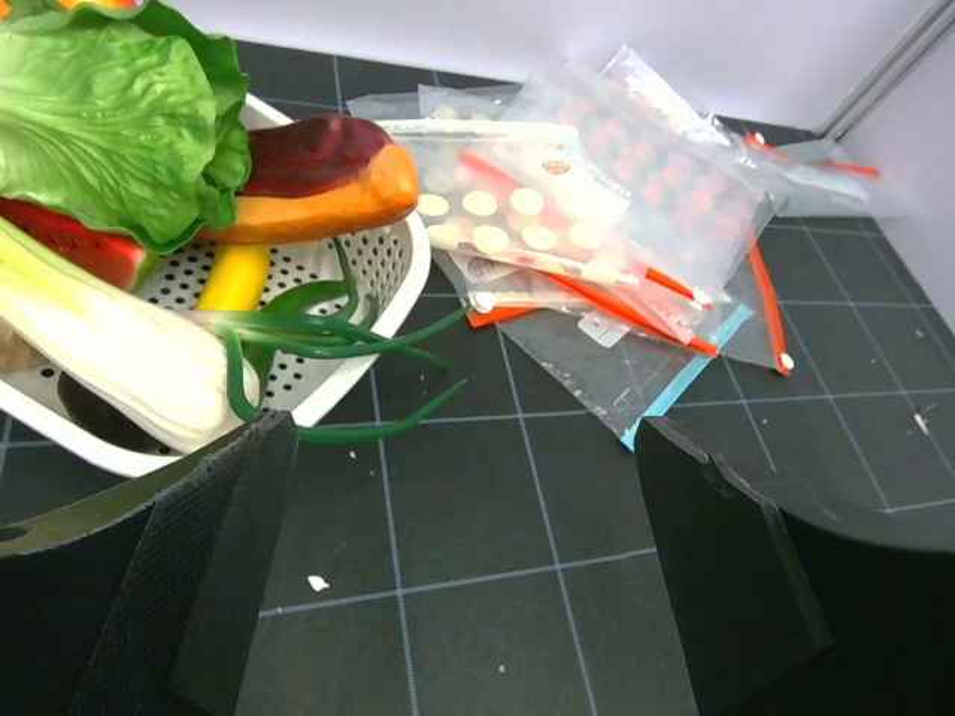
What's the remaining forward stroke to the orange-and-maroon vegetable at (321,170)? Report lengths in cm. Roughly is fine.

23 centimeters forward.

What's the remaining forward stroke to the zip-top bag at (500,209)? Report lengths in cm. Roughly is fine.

33 centimeters forward.

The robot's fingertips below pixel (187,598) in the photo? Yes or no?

No.

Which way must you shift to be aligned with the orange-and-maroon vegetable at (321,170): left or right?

Going by the photo, left.

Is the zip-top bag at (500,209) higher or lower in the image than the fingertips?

The zip-top bag at (500,209) is higher in the image.

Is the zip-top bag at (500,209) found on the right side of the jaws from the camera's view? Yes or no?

yes

